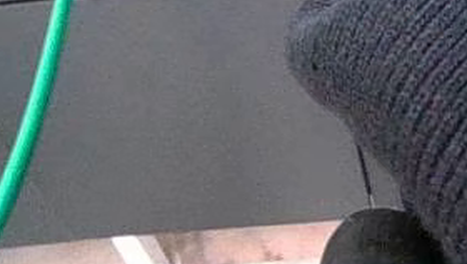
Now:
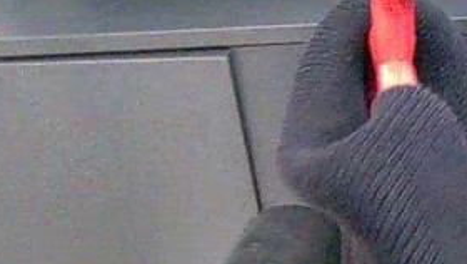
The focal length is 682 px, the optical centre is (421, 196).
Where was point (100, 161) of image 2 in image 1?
[205, 84]
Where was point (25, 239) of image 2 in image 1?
[143, 164]
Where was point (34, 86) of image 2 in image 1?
[143, 13]
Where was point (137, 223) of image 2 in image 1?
[241, 145]
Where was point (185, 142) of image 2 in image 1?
[282, 62]
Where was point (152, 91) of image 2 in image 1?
[249, 11]
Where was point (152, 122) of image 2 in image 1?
[250, 44]
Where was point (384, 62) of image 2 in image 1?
moved
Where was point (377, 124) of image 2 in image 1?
moved
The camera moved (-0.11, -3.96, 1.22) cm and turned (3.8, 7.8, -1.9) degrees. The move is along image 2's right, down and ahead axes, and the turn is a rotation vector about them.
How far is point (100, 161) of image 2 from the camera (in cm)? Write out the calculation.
Match in image 1: (205, 84)
Lens distortion: small
Corrected for the turn = (205, 84) rotated by (-3.8, -7.8, 1.9) degrees = (103, 116)
Disparity in y = 116 - 161 = -45 px
Pixels from centre = 116 - 196 = -80 px
Depth = (focal length * move down - pixels from centre * move ahead) / disparity = (682 * (-3.96) - (-80) * 1.22) / (-45) = (-2700.72 - (-97.6)) / (-45) = -2603.12 / (-45) = 57.8 cm
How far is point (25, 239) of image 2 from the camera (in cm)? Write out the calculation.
Match in image 1: (143, 164)
Lens distortion: small
Corrected for the turn = (143, 164) rotated by (-3.8, -7.8, 1.9) degrees = (29, 197)
Disparity in y = 197 - 239 = -42 px
Pixels from centre = 197 - 196 = 1 px
Depth = (focal length * move down - pixels from centre * move ahead) / disparity = (682 * (-3.96) - 1 * 1.22) / (-42) = (-2700.72 - 1.22) / (-42) = -2701.94 / (-42) = 64.3 cm
